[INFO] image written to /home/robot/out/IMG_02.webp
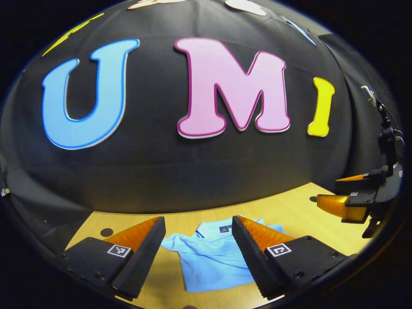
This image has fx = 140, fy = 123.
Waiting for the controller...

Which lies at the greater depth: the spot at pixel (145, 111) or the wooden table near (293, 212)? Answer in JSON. {"value": "wooden table near (293, 212)"}
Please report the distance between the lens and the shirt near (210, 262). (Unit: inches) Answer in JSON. {"value_in": 9.5}
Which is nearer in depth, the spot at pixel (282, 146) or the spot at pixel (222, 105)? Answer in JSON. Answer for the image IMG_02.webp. {"value": "spot at pixel (222, 105)"}
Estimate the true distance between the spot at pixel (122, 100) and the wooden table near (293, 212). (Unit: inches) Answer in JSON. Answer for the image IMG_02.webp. {"value_in": 24.6}
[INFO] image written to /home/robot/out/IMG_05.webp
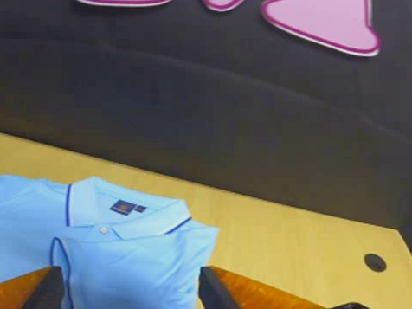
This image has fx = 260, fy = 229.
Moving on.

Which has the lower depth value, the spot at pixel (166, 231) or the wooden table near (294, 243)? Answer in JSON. {"value": "spot at pixel (166, 231)"}
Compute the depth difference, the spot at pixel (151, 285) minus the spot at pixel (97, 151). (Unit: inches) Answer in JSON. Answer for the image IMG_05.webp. {"value_in": -8.1}
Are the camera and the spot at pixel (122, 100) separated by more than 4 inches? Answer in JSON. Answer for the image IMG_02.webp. {"value": true}
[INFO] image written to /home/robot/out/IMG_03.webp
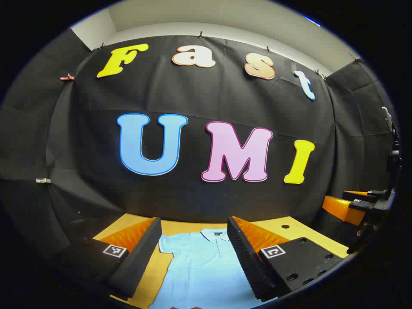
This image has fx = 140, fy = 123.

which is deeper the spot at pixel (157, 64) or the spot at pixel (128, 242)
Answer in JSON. {"value": "spot at pixel (157, 64)"}
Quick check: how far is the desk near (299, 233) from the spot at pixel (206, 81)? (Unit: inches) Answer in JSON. {"value_in": 40.1}
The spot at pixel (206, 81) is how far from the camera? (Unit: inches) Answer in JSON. {"value_in": 23.1}
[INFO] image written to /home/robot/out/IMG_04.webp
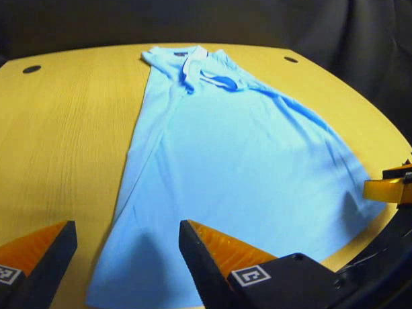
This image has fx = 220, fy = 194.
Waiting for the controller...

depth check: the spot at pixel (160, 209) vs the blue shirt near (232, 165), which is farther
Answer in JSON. {"value": "blue shirt near (232, 165)"}
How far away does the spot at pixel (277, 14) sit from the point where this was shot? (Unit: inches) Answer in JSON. {"value_in": 23.5}
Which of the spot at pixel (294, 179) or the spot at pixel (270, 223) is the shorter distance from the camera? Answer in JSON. {"value": "spot at pixel (270, 223)"}
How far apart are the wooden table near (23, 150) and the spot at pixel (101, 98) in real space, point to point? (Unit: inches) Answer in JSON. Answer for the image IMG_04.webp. {"value_in": 6.5}
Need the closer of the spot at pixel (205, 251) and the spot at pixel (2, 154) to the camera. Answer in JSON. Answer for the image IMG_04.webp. {"value": "spot at pixel (205, 251)"}
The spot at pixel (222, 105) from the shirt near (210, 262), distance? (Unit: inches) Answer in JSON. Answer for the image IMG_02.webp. {"value_in": 16.9}
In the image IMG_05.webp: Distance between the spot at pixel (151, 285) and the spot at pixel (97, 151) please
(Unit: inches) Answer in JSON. {"value_in": 12.1}
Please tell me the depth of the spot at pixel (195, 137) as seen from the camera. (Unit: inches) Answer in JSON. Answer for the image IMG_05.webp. {"value_in": 16.3}
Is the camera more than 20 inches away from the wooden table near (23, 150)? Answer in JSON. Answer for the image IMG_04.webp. {"value": false}
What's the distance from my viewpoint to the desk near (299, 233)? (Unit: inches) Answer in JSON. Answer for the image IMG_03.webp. {"value_in": 19.2}
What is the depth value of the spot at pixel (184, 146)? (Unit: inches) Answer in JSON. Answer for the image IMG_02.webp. {"value_in": 12.4}
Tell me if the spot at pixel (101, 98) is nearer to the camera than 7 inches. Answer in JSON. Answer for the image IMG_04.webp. {"value": false}
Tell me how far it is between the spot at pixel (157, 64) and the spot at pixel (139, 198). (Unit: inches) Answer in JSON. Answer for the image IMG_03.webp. {"value_in": 31.7}
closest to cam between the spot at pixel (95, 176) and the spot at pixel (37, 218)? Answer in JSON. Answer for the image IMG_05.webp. {"value": "spot at pixel (37, 218)"}
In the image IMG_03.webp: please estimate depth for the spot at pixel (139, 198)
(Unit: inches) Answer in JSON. {"value_in": 24.4}
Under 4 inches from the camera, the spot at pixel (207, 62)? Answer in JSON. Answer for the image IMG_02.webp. {"value": false}
